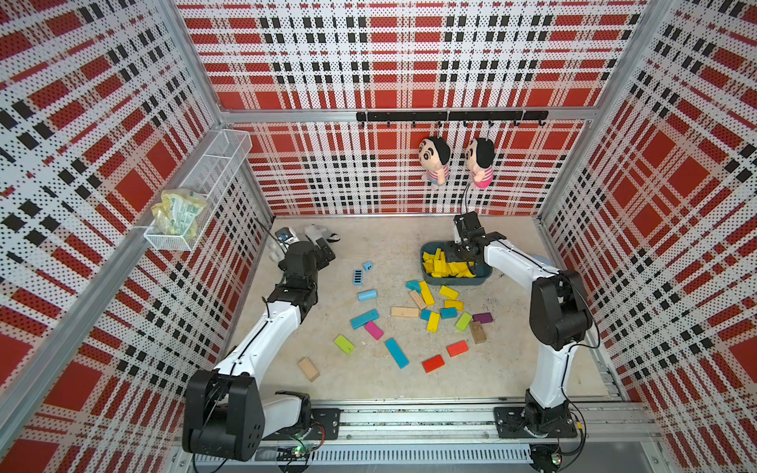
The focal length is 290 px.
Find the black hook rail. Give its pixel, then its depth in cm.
(362, 117), 89.7 cm
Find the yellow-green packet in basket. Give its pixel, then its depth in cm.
(177, 211), 63.7 cm
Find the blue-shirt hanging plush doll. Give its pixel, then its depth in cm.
(434, 152), 92.4 cm
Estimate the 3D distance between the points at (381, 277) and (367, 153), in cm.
45.5
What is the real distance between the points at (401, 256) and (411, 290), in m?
0.160
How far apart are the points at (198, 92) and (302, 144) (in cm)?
31.8
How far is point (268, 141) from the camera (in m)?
1.003
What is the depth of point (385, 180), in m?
1.158
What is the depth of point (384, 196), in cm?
123.2
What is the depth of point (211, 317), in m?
0.894
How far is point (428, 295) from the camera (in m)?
0.989
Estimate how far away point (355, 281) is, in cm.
101.8
